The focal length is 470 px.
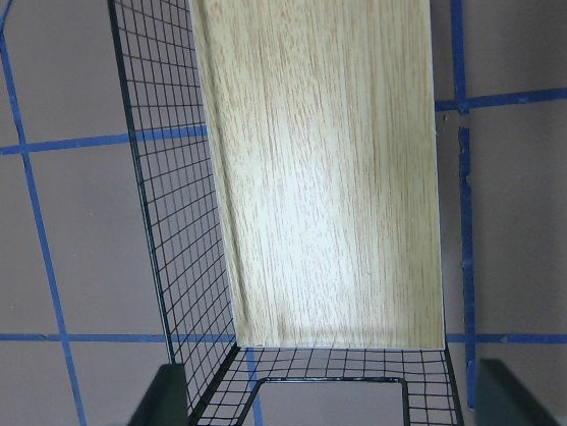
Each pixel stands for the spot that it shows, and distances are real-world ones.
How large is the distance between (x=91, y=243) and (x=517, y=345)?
1.561 ft

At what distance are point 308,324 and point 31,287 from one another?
1.290 ft

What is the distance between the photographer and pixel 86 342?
58.8 centimetres

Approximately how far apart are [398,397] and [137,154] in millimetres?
372

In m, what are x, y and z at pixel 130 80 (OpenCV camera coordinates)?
(-0.155, -0.135, 0.478)

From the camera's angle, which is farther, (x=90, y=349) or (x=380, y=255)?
(x=90, y=349)

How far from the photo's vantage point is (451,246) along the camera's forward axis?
46.4 centimetres

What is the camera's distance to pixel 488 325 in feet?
1.562

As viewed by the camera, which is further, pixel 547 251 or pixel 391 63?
pixel 547 251

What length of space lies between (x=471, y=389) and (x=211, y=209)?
33.4cm

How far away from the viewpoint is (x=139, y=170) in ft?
1.331

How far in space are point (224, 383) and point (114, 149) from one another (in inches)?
11.47

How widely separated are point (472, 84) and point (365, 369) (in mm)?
310

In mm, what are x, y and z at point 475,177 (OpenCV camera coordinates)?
(182, -33, 444)

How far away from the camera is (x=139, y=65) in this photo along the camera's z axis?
0.482 m

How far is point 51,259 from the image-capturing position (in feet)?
1.867

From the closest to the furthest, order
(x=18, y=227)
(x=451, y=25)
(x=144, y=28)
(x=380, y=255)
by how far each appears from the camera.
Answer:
(x=380, y=255) < (x=451, y=25) < (x=144, y=28) < (x=18, y=227)

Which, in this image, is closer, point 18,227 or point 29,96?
point 29,96

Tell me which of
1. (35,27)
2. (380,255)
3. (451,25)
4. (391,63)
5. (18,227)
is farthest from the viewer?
(18,227)

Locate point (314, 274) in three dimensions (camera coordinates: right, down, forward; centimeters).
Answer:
(2.3, 4.7, 35.8)

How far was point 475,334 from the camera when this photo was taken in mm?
481

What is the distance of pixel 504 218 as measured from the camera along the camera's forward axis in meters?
0.447

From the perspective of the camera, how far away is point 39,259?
0.573 metres
